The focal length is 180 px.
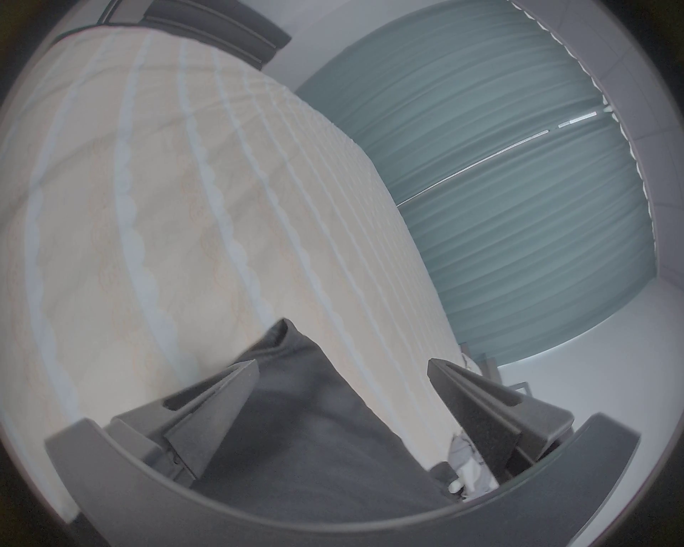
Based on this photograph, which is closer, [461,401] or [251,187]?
[461,401]

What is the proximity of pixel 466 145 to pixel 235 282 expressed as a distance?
5.306 feet

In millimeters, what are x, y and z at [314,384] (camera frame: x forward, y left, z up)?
(150, 24, -99)

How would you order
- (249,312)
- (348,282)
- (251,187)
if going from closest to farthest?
(249,312)
(251,187)
(348,282)

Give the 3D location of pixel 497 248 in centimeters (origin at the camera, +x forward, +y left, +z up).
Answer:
(110.8, -115.4, 18.8)

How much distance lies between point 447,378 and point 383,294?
0.975 feet

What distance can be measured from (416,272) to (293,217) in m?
0.675

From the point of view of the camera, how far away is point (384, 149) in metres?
1.271

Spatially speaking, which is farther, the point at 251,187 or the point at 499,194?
the point at 499,194

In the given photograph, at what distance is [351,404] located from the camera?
0.172m

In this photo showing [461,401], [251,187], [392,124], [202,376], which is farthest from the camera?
[392,124]

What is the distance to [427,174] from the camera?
47.09 inches

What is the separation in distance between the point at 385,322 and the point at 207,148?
36.3cm

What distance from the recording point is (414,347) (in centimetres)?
40.6

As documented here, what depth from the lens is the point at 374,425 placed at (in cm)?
18.3

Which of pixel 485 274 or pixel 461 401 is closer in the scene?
pixel 461 401

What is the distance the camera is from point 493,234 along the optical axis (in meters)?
1.097

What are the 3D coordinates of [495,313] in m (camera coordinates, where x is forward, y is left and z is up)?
(1.233, -1.261, -0.324)

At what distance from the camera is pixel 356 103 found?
1.239m

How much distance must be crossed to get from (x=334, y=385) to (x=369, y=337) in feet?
0.371

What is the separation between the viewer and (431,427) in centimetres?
32.4

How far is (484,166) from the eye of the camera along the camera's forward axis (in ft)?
3.273

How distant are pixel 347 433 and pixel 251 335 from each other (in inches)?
5.55
